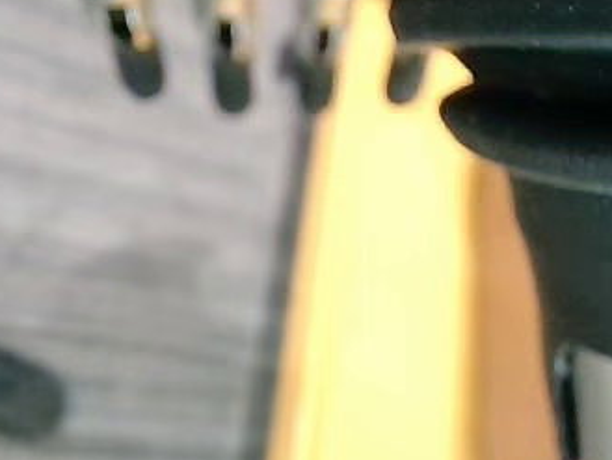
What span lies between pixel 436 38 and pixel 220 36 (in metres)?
0.099

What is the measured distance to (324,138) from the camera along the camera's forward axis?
1.707ft

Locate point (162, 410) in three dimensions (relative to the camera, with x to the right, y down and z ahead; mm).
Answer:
(-146, 183, 561)

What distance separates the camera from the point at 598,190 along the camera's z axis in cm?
6.5

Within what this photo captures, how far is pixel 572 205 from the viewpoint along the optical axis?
0.233 ft

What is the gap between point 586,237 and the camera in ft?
0.234

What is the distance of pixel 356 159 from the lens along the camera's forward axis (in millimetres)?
507

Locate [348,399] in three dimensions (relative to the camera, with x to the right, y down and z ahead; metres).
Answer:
(0.033, 0.133, 0.452)

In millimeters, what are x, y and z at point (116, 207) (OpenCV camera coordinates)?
(-201, -24, 575)

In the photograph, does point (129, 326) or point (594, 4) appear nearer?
point (594, 4)

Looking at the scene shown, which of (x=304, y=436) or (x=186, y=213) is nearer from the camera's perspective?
(x=304, y=436)

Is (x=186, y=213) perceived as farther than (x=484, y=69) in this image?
Yes

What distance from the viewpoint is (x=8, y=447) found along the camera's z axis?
484 mm

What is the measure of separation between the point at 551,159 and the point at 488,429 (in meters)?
0.477

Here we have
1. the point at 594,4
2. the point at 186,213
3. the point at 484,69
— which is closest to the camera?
the point at 594,4

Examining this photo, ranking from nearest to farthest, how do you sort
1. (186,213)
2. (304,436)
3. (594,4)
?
(594,4), (304,436), (186,213)

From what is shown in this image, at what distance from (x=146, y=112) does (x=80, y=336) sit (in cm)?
25.3

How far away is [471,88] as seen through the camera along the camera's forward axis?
0.081 m

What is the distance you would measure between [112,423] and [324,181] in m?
0.311

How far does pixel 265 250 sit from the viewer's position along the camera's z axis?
2.139 feet

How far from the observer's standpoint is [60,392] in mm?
516

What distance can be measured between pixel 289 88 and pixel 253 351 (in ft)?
1.082

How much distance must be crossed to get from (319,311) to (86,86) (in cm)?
35.6
